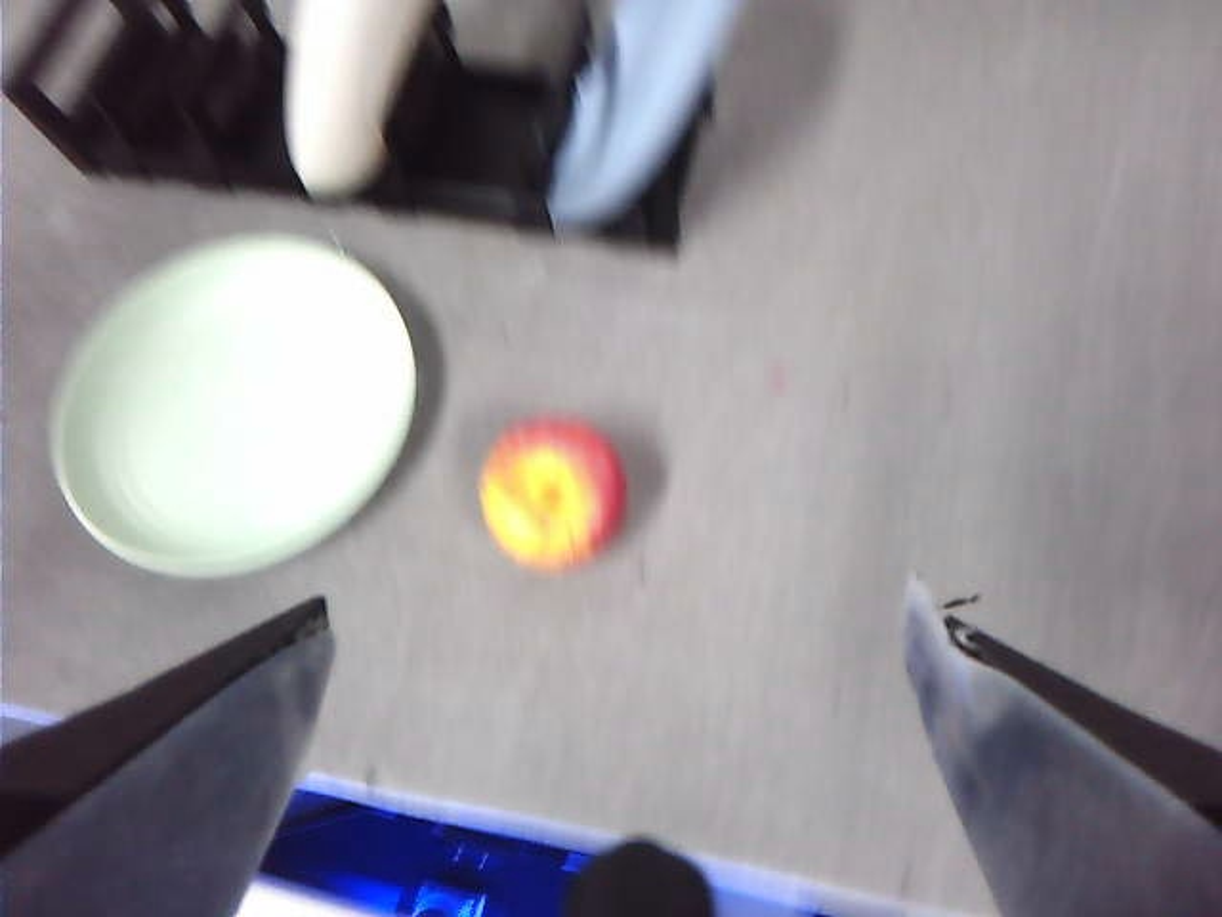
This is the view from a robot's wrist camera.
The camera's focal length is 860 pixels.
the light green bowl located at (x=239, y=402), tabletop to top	2.4 cm.
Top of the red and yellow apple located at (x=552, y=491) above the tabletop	6.3 cm.
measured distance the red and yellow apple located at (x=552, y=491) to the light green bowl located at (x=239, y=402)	21.4 cm.
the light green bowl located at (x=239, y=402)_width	19.8 cm.
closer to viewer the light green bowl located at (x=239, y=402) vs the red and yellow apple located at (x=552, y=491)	The red and yellow apple.
